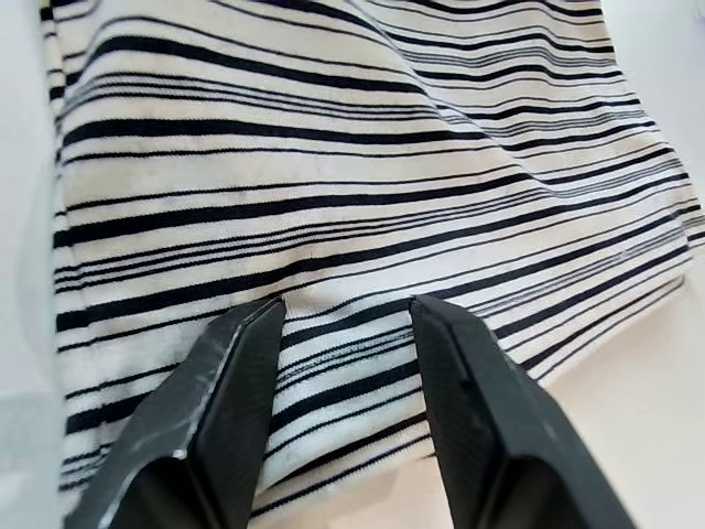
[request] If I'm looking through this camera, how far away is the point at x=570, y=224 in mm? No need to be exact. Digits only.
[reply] 152
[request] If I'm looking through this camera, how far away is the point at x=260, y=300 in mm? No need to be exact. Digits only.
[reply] 89
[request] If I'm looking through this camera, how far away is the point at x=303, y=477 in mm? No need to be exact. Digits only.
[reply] 91
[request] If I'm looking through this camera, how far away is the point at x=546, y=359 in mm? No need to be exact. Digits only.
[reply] 128
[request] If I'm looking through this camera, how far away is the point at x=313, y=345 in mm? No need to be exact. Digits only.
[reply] 97
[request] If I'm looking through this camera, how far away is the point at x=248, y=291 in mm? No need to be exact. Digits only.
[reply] 93
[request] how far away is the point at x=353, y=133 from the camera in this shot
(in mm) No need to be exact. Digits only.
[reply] 117
